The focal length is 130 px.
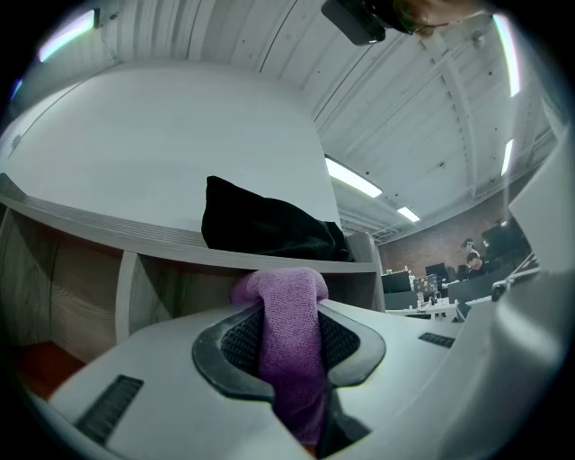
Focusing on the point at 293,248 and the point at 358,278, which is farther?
the point at 358,278

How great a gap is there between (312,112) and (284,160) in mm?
1409

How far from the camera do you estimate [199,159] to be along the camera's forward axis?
258mm

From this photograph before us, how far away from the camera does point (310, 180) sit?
39.2cm

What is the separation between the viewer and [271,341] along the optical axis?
72 millimetres

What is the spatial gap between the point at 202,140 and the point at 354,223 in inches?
151.30

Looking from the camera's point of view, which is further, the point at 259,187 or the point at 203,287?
the point at 259,187

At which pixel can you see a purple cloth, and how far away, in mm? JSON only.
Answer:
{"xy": [280, 286], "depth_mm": 83}

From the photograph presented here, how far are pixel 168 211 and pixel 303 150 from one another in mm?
447

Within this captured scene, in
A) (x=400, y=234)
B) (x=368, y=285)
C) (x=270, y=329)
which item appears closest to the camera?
(x=270, y=329)

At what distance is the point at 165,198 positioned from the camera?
0.653 ft

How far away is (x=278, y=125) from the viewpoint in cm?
45.3

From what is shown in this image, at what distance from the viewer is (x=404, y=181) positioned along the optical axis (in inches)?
81.33

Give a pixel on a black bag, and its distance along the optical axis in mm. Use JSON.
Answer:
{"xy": [265, 228], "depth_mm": 162}

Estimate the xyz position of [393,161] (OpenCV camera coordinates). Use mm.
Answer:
(1701, -1104, 1712)

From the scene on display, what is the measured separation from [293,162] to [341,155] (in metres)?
1.788

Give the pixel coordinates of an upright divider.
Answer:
(125, 288)

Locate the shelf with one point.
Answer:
[108,236]

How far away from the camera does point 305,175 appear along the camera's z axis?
389 millimetres

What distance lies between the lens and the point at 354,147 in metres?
1.603

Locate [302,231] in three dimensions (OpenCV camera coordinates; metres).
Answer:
(0.020, 0.002, 0.171)
